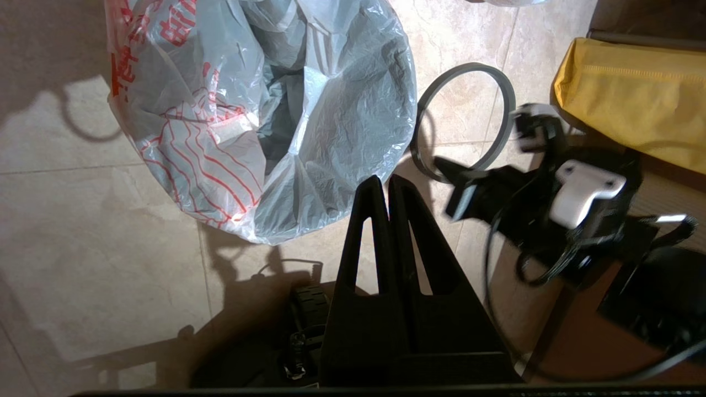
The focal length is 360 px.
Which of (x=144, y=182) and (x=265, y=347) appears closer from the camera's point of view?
(x=144, y=182)

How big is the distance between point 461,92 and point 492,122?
117 mm

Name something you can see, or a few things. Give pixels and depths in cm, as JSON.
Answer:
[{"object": "yellow fabric bag", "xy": [634, 94], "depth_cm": 66.8}, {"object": "new bag", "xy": [258, 110], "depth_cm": 42.8}]

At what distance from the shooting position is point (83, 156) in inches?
20.36

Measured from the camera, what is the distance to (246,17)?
35.1 centimetres

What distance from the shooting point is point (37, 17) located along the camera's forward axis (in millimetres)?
435

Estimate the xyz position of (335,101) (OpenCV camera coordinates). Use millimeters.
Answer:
(-18, -117, 401)

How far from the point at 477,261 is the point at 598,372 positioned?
23.73 inches

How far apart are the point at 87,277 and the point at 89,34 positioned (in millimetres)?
386

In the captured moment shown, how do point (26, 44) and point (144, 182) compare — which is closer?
point (26, 44)

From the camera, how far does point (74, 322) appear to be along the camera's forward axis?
2.061 ft

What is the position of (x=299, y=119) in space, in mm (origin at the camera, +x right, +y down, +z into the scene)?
(-64, -105, 437)

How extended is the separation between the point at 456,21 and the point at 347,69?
0.371m

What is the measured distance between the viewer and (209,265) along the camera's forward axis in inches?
26.70

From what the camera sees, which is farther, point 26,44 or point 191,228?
point 191,228

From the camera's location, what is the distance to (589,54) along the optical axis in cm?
72.6

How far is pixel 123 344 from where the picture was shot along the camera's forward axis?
0.683 m

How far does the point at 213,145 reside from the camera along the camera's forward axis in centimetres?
35.9
